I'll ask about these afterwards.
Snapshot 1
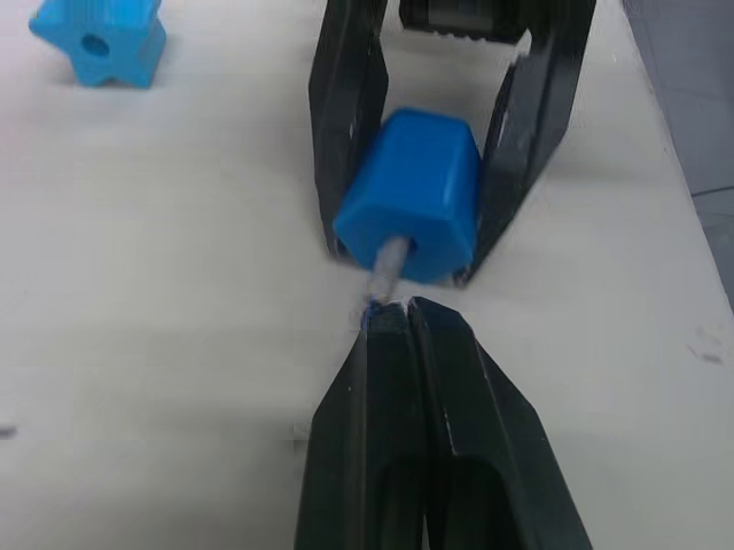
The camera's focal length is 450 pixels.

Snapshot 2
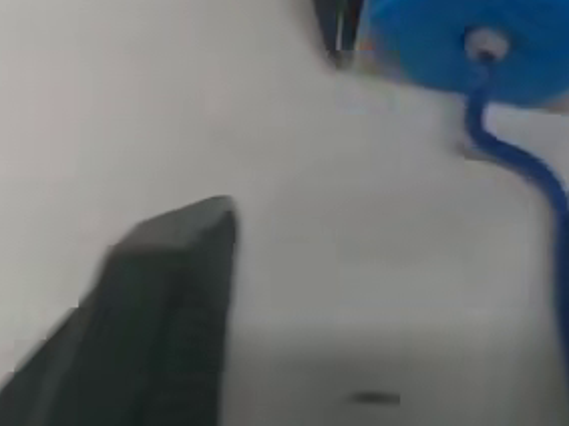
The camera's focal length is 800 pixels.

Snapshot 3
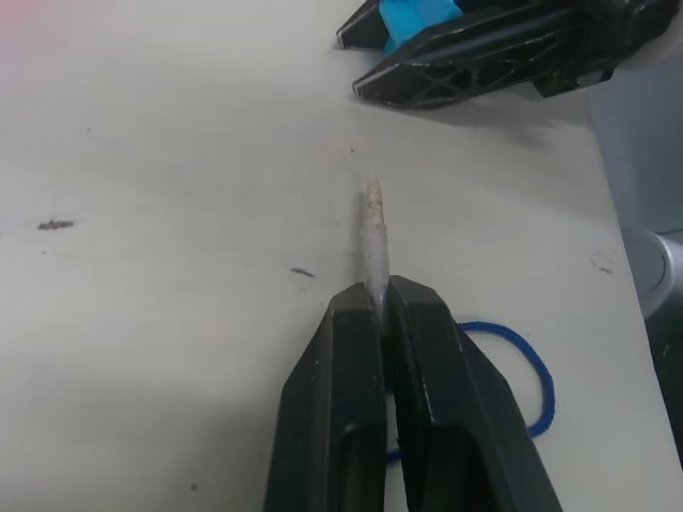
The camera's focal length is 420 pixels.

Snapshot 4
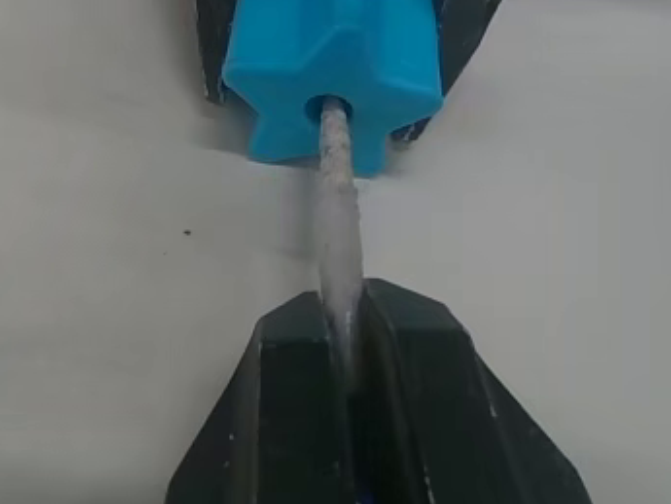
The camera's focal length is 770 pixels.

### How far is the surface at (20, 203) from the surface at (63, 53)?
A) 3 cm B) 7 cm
A

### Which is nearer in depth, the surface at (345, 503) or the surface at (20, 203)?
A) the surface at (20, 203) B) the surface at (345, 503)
B

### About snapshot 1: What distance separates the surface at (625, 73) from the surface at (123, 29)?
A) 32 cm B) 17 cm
B

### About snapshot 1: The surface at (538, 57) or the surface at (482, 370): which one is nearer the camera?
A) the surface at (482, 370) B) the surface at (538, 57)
A

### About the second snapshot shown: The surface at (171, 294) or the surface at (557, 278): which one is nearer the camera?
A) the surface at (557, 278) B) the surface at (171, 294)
B

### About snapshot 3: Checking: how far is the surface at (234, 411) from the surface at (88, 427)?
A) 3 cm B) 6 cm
A

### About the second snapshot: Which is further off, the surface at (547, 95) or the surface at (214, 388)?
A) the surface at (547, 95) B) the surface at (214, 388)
A

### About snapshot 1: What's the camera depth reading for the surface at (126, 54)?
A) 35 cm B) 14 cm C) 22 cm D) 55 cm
B

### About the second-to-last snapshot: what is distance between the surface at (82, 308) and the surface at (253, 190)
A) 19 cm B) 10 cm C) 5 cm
C

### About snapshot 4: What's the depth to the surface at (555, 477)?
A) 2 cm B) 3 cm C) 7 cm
C

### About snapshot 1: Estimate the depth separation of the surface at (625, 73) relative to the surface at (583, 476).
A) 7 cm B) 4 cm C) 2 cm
A

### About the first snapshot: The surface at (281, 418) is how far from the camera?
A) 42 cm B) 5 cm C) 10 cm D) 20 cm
C

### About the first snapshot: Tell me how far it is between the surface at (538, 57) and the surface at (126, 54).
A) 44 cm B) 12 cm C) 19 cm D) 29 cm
B

